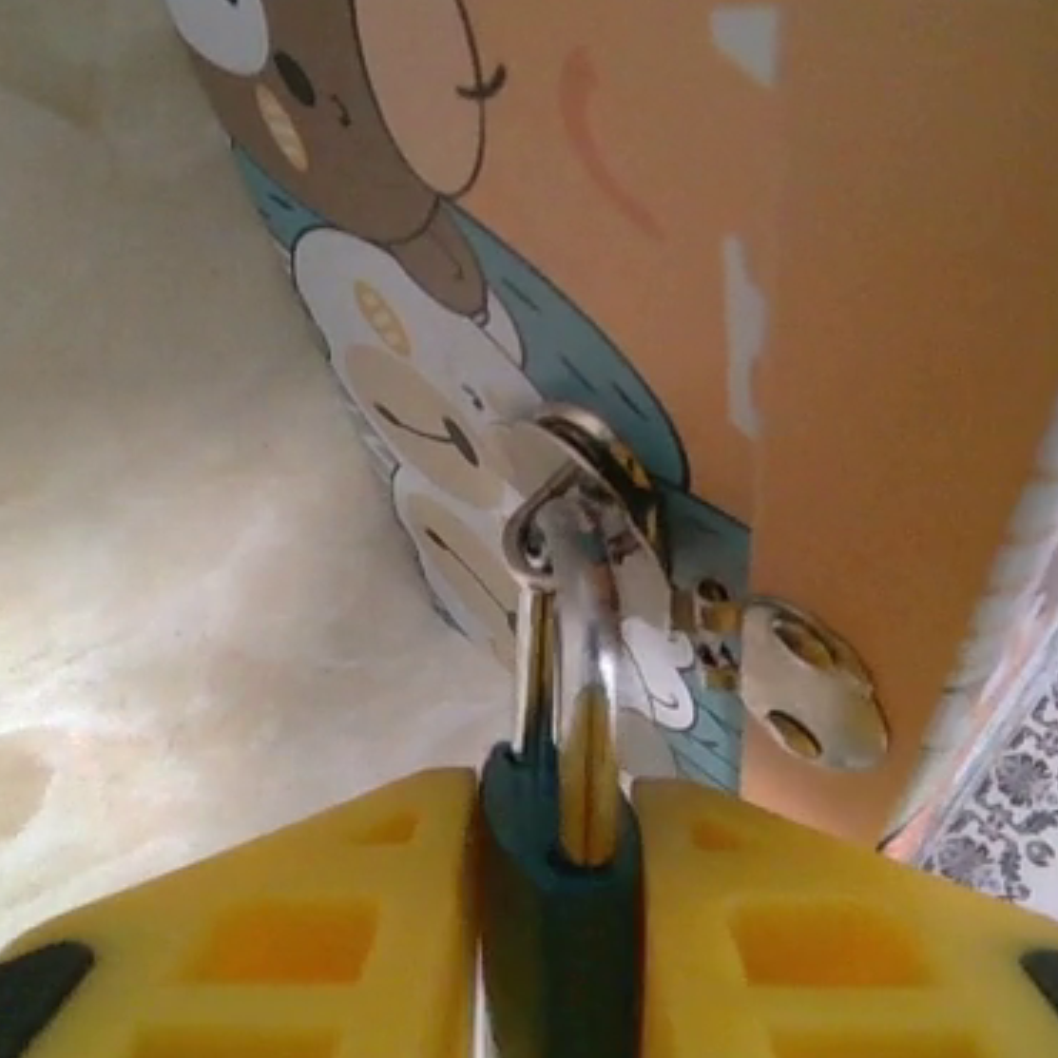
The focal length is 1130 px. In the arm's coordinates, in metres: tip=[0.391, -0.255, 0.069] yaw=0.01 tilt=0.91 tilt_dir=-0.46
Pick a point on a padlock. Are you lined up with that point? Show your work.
Padlock: pixel (557, 942)
Where the gripper would land if lowered straight down: (187, 514)
Offset right in the picture ≈ -0.010 m (as if seen from straight overhead; perspective puts the point's pixel right of the landing spot)
Offset up in the picture ≈ 0.016 m (as if seen from straight overhead; perspective puts the point's pixel below the landing spot)
Picture right, in the arm's axes = (cos(yaw), sin(yaw)) = (cos(0.01), sin(0.01)) = (1.000, 0.010)
Picture up, in the arm's axes = (-sin(yaw), cos(yaw)) = (-0.010, 1.000)
Move = offset right × picture right + offset up × picture up = -0.010 × (1.000, 0.010) + 0.016 × (-0.010, 1.000) = (-0.010, 0.016) m
New position = tip + move = (0.391, -0.255) + (-0.010, 0.016) = (0.381, -0.239) m
Distance to move = √((-0.010)² + 0.016²) = 0.019 m
Lined up (within 0.02 m)? 0.019 < 0.02, so yes
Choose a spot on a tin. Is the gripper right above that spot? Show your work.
Tin: pixel (936, 161)
Where the gripper would land if lowered straight down: (187, 514)
Offset right in the picture ≈ 0.012 m
Offset up in the picture ≈ 0.065 m
Picture right, in the arm's axes = (cos(yaw), sin(yaw)) = (cos(0.01), sin(0.01)) = (1.000, 0.010)
Picture up, in the arm's axes = (-sin(yaw), cos(yaw)) = (-0.010, 1.000)
Move = offset right × picture right + offset up × picture up = 0.012 × (1.000, 0.010) + 0.065 × (-0.010, 1.000) = (0.011, 0.065) m
New position = tip + move = (0.391, -0.255) + (0.011, 0.065) = (0.402, -0.190) m
Distance to move = √(0.011² + 0.065²) = 0.066 m
Lined up (within 0.02 m)? 0.066 ≥ 0.02, so no
